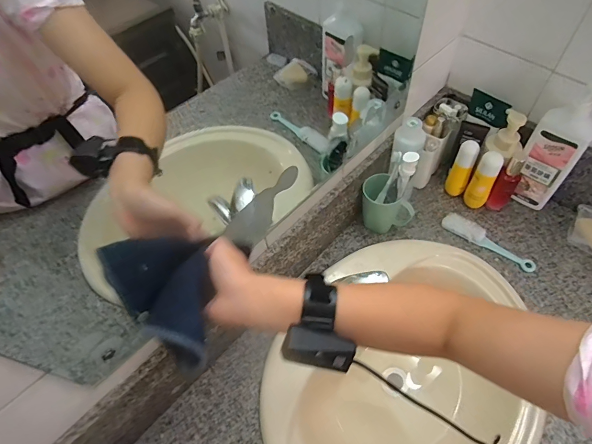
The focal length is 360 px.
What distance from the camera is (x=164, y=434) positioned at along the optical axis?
1.968 feet

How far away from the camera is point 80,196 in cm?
91.0

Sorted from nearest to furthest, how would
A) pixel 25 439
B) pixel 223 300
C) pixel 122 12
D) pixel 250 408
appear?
pixel 223 300
pixel 25 439
pixel 250 408
pixel 122 12

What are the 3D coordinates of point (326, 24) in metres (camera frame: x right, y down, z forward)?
(0.080, -0.470, 0.875)

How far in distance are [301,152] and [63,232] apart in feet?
1.82

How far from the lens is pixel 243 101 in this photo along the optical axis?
3.429 feet

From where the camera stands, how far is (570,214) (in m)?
0.76

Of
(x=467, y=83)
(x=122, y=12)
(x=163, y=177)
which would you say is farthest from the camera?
(x=122, y=12)

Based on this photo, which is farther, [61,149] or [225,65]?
[225,65]

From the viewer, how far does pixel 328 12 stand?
3.071ft

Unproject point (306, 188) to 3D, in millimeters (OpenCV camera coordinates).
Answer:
(32, -79, 870)

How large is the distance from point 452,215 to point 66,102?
2.750ft

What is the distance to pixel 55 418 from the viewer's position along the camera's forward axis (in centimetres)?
47.2

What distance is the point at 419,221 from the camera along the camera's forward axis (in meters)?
0.80

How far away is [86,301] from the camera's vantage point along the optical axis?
0.75m

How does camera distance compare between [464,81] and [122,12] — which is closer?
[464,81]

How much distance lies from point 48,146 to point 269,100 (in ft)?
1.71

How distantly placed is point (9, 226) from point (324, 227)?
2.271ft

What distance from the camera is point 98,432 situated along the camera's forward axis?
516 millimetres

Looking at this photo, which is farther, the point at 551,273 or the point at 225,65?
the point at 225,65

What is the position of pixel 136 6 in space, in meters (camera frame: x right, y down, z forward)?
(-0.520, -0.719, 1.307)

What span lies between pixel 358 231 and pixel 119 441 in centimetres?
55.5

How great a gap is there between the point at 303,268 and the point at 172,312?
31.2cm
